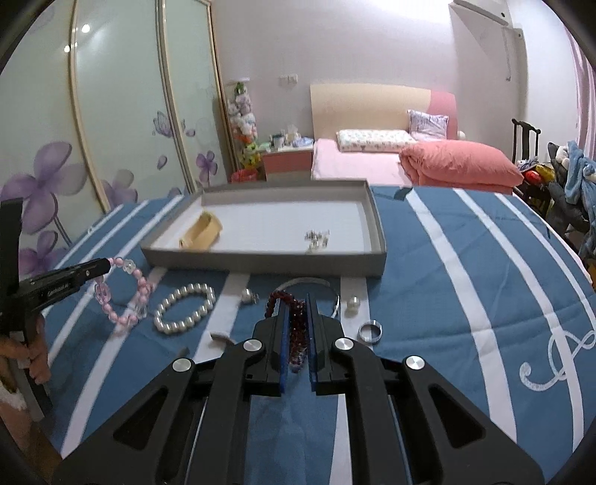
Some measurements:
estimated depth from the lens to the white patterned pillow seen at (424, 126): 169.3 centimetres
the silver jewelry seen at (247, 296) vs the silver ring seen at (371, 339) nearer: the silver ring
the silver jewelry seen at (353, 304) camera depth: 20.8 centimetres
